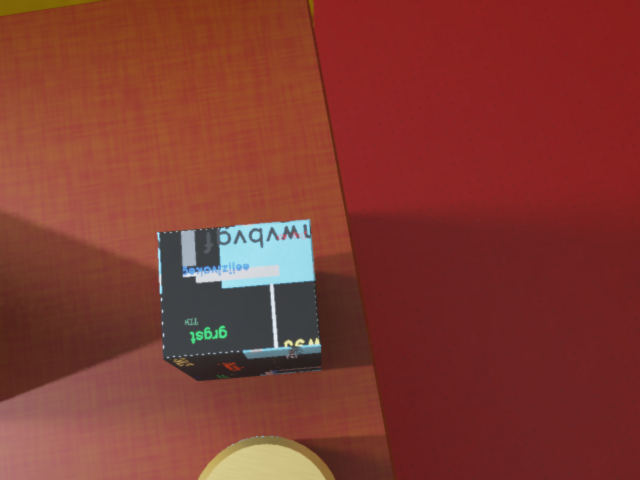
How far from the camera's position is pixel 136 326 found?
54.8 cm

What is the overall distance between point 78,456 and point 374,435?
179 mm

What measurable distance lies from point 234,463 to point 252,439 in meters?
0.01

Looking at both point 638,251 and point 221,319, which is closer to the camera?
point 221,319

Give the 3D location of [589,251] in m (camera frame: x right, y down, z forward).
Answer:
(0.418, 0.018, 1.360)

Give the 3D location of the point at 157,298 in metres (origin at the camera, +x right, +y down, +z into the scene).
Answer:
(-0.102, 0.037, 0.553)

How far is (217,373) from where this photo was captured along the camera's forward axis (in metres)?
0.51

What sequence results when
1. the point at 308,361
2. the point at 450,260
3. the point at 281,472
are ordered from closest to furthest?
the point at 281,472, the point at 308,361, the point at 450,260

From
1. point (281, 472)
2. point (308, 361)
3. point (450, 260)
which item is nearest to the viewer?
point (281, 472)

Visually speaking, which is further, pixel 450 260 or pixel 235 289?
pixel 450 260

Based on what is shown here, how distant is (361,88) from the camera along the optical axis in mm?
1429

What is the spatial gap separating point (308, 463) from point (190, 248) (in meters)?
0.12

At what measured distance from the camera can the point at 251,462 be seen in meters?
0.42

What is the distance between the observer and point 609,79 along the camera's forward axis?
4.693 ft

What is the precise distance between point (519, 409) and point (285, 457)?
37.24 inches

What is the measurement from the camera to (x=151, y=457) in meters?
0.53

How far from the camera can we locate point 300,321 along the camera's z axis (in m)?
0.43

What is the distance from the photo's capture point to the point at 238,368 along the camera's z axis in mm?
489

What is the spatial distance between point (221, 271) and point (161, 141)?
0.577ft

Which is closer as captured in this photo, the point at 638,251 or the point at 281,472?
the point at 281,472

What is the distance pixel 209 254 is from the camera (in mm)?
434

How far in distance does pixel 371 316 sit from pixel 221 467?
0.93 m

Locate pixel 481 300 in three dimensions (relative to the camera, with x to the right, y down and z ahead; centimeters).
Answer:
(24.7, 9.3, 134.2)
